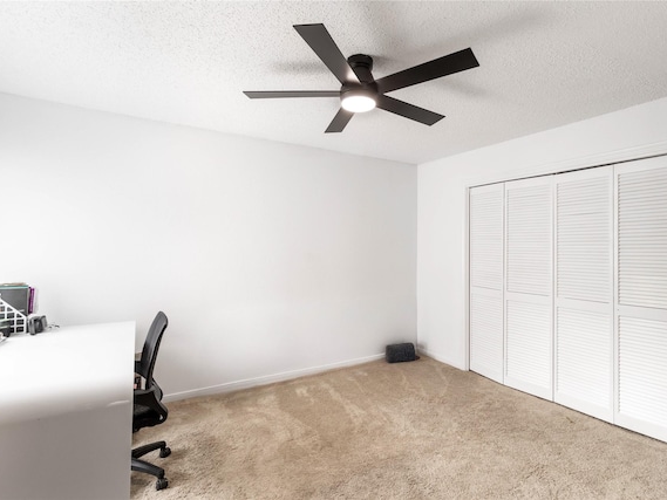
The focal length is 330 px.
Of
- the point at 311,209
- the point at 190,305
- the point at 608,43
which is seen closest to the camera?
the point at 608,43

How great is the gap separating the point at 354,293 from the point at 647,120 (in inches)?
116

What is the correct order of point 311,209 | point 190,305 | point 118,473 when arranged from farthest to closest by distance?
point 311,209 → point 190,305 → point 118,473

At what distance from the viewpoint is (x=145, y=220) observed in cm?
285

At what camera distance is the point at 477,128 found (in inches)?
117

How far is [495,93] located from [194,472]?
3171mm

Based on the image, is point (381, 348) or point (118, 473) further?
point (381, 348)

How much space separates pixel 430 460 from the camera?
2158 mm

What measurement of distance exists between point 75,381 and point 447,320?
3589mm

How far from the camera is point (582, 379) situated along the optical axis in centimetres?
278

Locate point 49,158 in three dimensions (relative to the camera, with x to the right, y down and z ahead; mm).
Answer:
(-2116, -683, 2524)

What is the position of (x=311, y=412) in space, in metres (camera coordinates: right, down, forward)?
(-0.19, 1.37, 2.80)

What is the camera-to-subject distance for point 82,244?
263 cm

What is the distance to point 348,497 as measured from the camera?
1854 mm

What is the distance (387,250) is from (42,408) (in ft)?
11.5

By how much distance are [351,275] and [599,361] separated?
238 centimetres

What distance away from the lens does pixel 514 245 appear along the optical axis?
10.9 ft

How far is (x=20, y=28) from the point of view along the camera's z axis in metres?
1.69

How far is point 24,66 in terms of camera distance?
2039 millimetres

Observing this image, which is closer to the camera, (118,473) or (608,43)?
(118,473)

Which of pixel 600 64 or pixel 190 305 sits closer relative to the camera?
pixel 600 64

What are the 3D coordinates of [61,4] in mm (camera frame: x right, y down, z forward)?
(-1218, -1103, 1514)

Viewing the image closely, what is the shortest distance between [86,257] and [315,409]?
223cm
